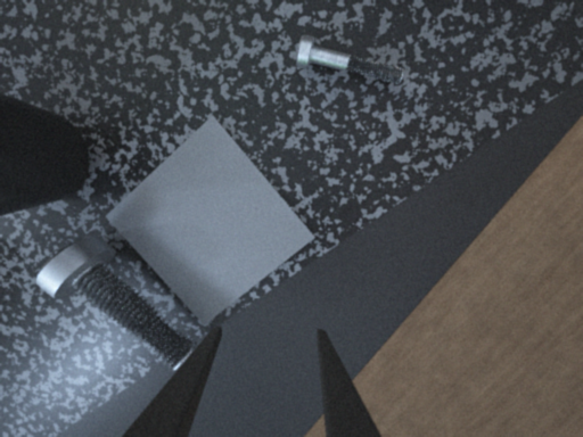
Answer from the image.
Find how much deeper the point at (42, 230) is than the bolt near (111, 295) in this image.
The difference in camera distance, the point at (42, 230) minus the bolt near (111, 295), is 25 millimetres.

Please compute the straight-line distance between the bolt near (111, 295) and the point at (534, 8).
Taking depth into account, the bolt near (111, 295) and the point at (534, 8) are 272 millimetres apart.

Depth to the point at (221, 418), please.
The distance between the lens and the point at (221, 418) is 201 millimetres.

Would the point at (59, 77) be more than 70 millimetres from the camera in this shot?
Yes

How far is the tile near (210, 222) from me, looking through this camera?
The camera sees the tile near (210, 222) at a depth of 176 millimetres.

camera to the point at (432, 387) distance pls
The estimated depth of the point at (432, 387) from the camera is 1077 millimetres.

